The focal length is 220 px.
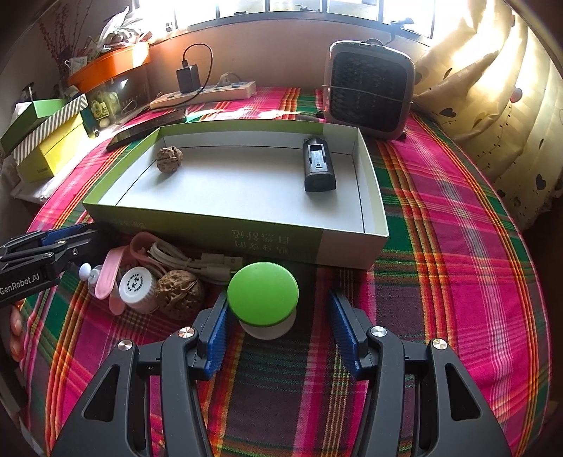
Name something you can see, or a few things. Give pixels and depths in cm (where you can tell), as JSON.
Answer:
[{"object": "pink strap", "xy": [109, 277], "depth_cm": 10.6}, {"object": "small fan", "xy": [367, 91], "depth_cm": 20.6}, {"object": "green box", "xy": [211, 228], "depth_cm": 12.4}, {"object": "white cable", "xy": [196, 261]}, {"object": "green-capped round pot", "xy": [262, 295], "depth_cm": 9.5}, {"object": "walnut", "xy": [170, 159], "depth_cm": 19.0}]

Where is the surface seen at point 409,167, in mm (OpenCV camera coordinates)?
(153, -81, 215)

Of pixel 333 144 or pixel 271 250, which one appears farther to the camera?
pixel 333 144

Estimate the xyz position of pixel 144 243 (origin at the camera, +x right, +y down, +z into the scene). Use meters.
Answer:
(-0.095, 0.005, 0.132)

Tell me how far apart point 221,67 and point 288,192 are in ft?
1.716

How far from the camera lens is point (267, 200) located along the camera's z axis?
17.6 centimetres

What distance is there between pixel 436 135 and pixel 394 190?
268 mm

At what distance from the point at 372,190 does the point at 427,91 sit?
16.84 inches

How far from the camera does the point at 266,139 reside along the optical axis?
0.221 m

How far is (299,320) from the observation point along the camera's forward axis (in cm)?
11.7

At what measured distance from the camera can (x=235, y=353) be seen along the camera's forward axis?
0.105 meters

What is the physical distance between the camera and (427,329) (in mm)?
106

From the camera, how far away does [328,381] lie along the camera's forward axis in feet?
0.308

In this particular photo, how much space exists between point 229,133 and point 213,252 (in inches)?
5.89

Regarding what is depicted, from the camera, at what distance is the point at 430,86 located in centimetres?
30.7

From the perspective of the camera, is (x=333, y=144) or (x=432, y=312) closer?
(x=432, y=312)

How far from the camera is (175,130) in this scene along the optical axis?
0.222 metres

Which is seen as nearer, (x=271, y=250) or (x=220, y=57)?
(x=271, y=250)
